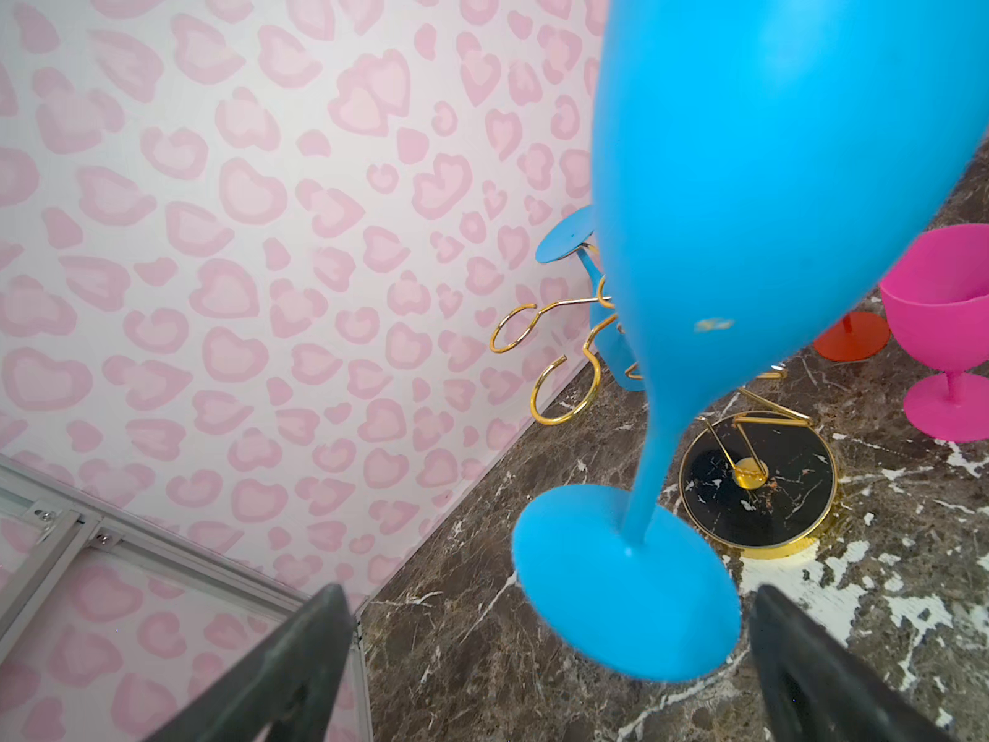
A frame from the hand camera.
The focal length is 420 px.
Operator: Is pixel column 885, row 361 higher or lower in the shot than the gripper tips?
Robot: higher
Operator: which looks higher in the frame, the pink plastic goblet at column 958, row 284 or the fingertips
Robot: the pink plastic goblet at column 958, row 284
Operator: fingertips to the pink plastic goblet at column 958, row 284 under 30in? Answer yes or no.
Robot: yes
